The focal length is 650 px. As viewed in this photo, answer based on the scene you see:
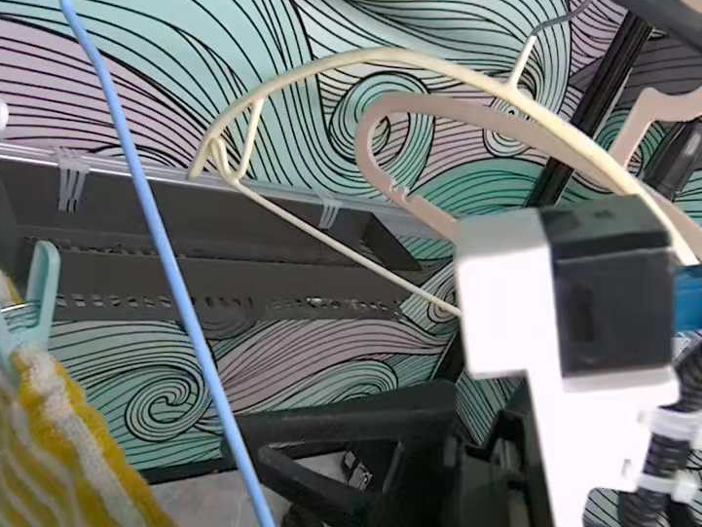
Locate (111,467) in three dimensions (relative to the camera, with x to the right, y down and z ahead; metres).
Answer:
(-0.068, 0.056, 0.191)

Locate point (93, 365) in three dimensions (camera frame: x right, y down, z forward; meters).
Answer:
(-0.288, 0.112, 0.759)

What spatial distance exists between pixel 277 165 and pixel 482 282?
63.8 centimetres

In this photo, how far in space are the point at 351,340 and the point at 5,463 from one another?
30.15 inches

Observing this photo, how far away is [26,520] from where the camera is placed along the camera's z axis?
207 millimetres

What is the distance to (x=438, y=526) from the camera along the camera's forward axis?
0.719 ft

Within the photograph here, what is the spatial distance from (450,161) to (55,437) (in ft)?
2.397

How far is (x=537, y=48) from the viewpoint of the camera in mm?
834

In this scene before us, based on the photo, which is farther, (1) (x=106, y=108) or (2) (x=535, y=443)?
(1) (x=106, y=108)

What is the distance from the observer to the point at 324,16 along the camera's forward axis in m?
0.678

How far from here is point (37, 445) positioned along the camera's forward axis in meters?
0.205

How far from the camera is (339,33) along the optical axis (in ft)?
2.287

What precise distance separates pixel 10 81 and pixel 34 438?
0.447 m

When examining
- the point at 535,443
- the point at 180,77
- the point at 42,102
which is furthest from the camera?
the point at 180,77

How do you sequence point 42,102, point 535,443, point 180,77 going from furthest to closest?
point 180,77 → point 42,102 → point 535,443

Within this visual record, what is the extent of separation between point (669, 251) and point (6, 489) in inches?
8.15

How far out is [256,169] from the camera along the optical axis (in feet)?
2.446

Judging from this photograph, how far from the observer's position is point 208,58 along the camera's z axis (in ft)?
2.121

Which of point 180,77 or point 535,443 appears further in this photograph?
point 180,77

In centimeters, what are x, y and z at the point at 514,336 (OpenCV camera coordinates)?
(3.4, 1.4, 13.1)

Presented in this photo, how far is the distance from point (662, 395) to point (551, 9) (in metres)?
0.767

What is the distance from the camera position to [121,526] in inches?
7.16
